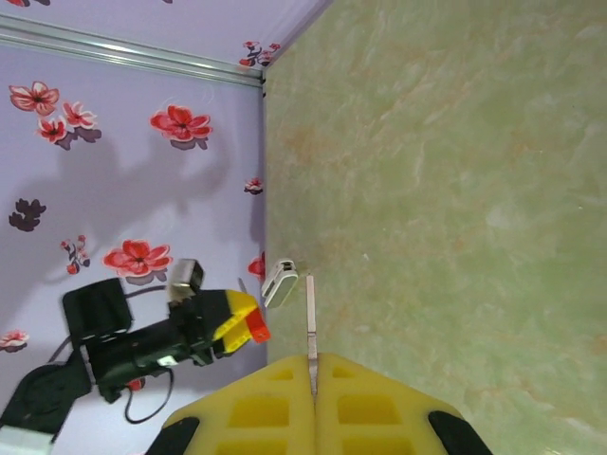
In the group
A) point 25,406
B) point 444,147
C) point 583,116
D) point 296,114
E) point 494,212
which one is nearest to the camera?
point 583,116

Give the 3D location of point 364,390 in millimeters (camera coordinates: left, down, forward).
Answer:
(-11, 32, 72)

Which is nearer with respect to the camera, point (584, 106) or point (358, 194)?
point (584, 106)

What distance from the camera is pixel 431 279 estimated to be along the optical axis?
0.352 meters

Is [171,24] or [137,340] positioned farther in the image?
[171,24]

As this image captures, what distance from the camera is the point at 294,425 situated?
0.201ft

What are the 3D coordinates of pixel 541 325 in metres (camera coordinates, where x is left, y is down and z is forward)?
(-0.168, 0.070, 0.262)

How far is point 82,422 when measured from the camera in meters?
0.646

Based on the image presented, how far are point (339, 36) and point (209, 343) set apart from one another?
1.391 ft

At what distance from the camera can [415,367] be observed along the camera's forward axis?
36.9 cm

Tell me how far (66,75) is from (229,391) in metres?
0.763

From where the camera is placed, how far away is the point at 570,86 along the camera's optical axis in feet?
0.804

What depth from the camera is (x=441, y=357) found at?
0.340 metres

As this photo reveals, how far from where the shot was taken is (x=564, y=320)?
24.8 centimetres

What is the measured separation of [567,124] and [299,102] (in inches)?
16.35

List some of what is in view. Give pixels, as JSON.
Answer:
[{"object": "key", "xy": [310, 318]}]

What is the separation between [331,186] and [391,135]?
0.130 metres

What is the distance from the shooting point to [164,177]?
0.721m
